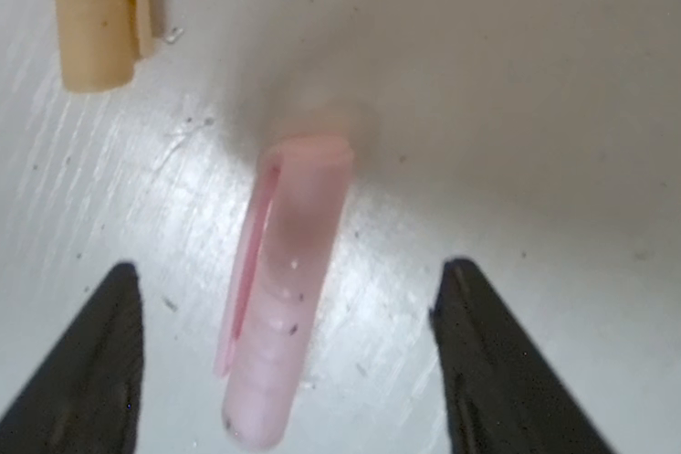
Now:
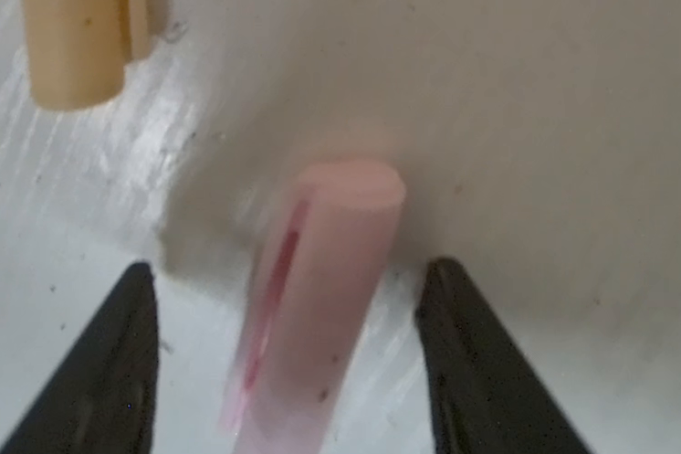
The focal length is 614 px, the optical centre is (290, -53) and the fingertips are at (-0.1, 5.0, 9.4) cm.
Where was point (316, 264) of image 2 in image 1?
[286, 222]
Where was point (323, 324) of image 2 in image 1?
[293, 269]
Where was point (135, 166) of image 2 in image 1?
[144, 146]
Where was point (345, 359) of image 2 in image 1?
[312, 298]
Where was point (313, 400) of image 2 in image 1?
[286, 334]
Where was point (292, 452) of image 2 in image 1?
[272, 381]
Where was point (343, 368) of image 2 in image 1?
[312, 307]
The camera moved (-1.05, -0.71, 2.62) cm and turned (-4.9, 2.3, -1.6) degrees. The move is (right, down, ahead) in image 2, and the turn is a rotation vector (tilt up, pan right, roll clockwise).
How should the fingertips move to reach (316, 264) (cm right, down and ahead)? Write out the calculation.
In image 1: (286, 222)
Lens distortion: small
With the camera's turn undone = (286, 222) rotated by (4.9, -2.3, 1.6) degrees = (255, 161)
Disparity in y = 161 - 264 = -103 px
Pixels from centre = 161 - (-53) = 214 px
Depth = (focal length * move down - pixels from centre * move ahead) / disparity = (614 * (-0.71) - 214 * 2.62) / (-103) = (-435.94 - 560.68) / (-103) = -996.62 / (-103) = 9.7 cm
Right of the camera ≈ 0.4 cm
Down from the camera ≈ 4.7 cm
Offset = (right, down, depth) - fingertips = (0.4, 4.7, 9.7) - (-0.1, 5.0, 9.4) = (0.5, -0.3, 0.3) cm
Is that point where the fingertips would close? yes
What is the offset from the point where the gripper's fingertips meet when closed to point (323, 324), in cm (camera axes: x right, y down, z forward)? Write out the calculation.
In image 1: (293, 269)
Lens distortion: small
With the camera's turn undone = (293, 269) rotated by (4.9, -2.3, 1.6) degrees = (261, 205)
Disparity in y = 205 - 324 = -119 px
Pixels from centre = 205 - (-53) = 258 px
Depth = (focal length * move down - pixels from centre * move ahead) / disparity = (614 * (-0.71) - 258 * 2.62) / (-119) = (-435.94 - 675.96) / (-119) = -1111.9 / (-119) = 9.3 cm
Right of the camera ≈ 0.5 cm
Down from the camera ≈ 5.4 cm
Offset = (right, down, depth) - fingertips = (0.5, 5.4, 9.3) - (-0.1, 5.0, 9.4) = (0.6, 0.4, -0.1) cm
Is that point where the fingertips would close? yes
